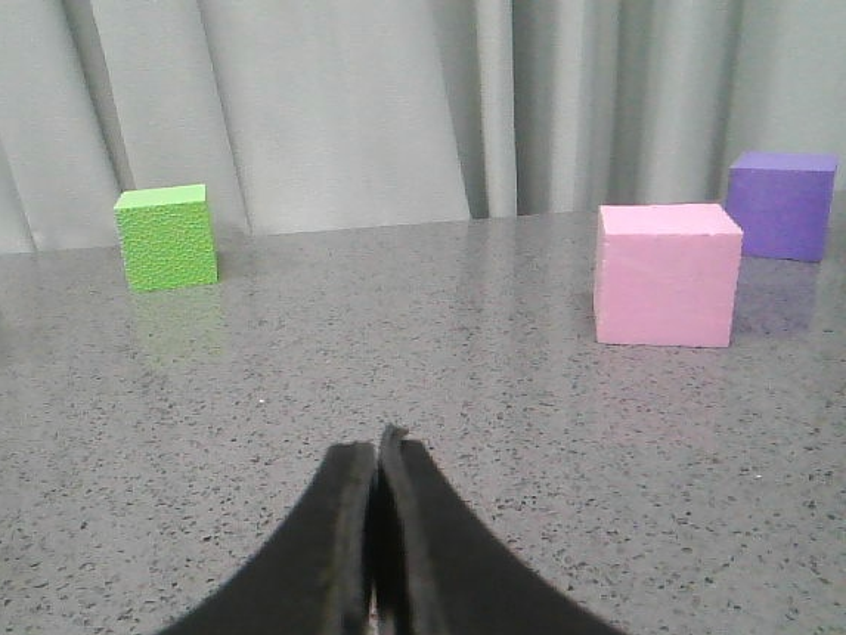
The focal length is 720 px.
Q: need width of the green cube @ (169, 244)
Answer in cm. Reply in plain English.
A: Best guess: 6.0 centimetres.
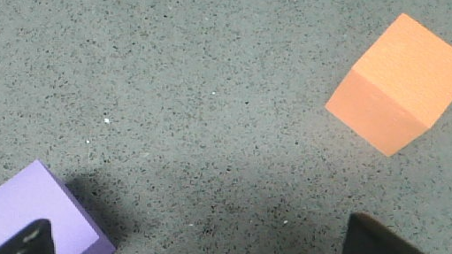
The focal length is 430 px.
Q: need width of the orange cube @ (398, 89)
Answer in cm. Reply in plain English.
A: Best guess: 5.9 centimetres.
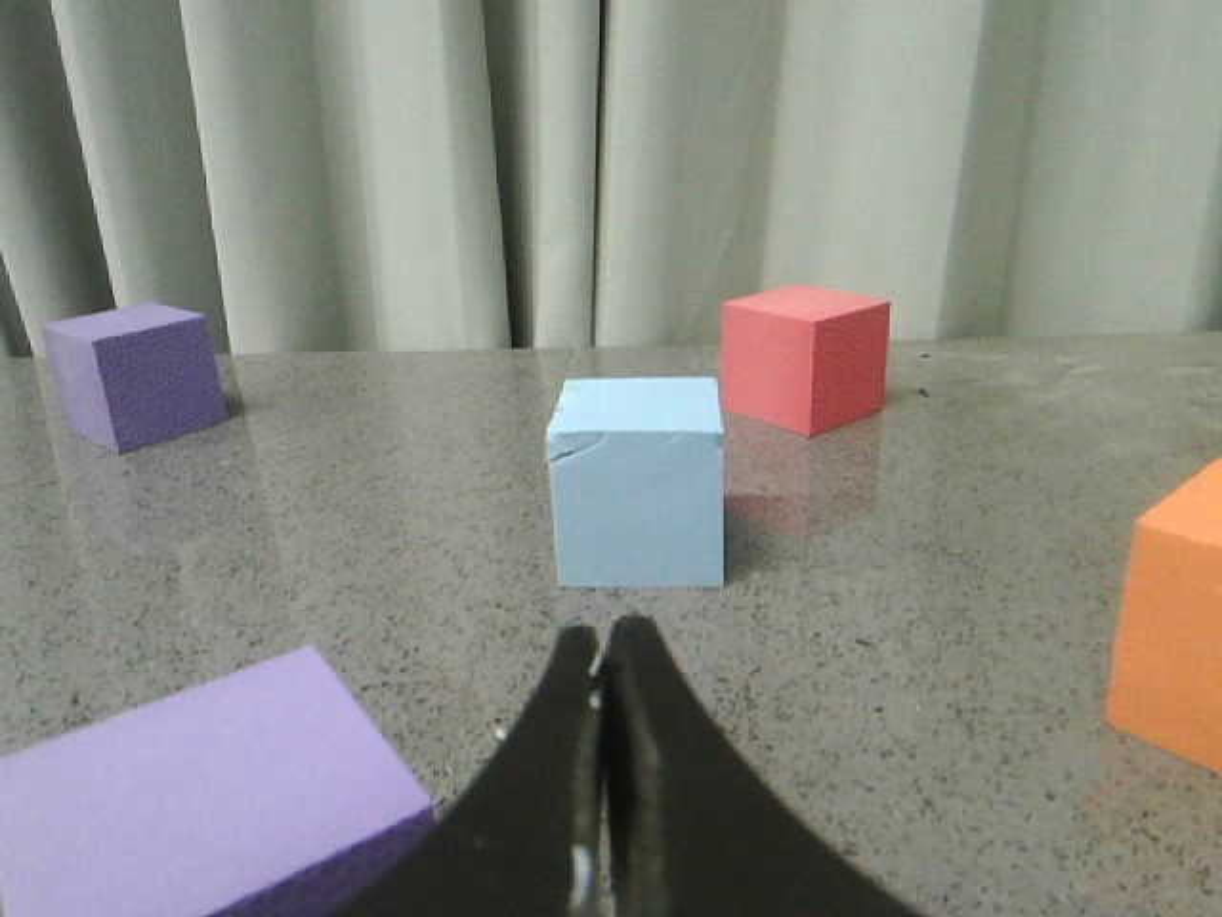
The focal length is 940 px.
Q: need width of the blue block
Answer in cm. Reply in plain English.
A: Best guess: 5.9 centimetres.
